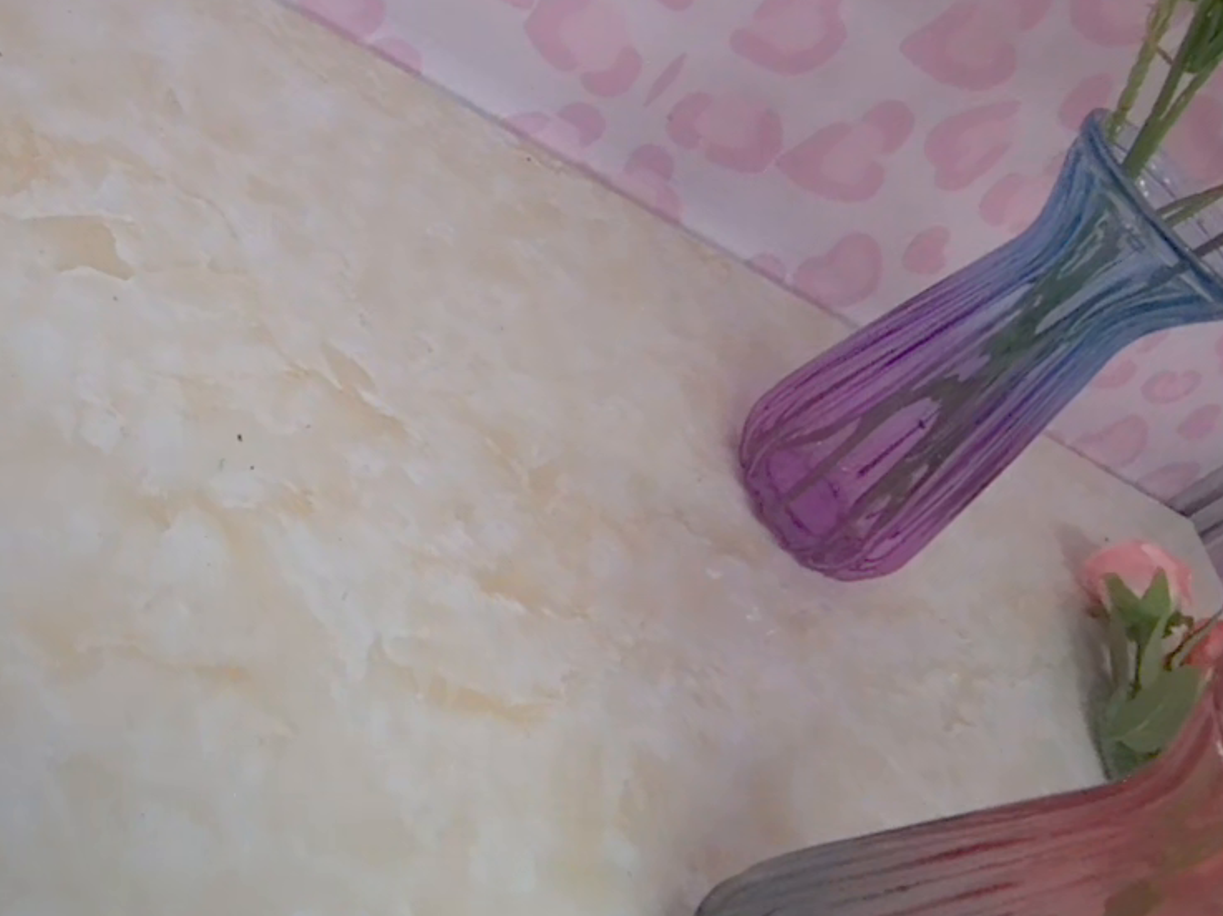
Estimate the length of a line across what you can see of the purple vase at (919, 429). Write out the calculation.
Actual span ≈ 21.2 cm
Endpoints: (783, 545), (1165, 222)
Apparent span = √((1165 − 783)² + (545 − 222)²) = 500 px
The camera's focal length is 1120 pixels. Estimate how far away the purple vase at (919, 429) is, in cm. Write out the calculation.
Depth = focal length × actual span ÷ apparent span = 1120 × 21.2 ÷ 500 = 47.5 cm
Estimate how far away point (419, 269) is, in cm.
52.9
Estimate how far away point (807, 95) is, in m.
0.672
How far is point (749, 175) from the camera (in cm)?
71.0
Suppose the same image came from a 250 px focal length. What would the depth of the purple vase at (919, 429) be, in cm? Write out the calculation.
Depth = focal length × actual span ÷ apparent span = 250 × 21.2 ÷ 500 = 10.6 cm
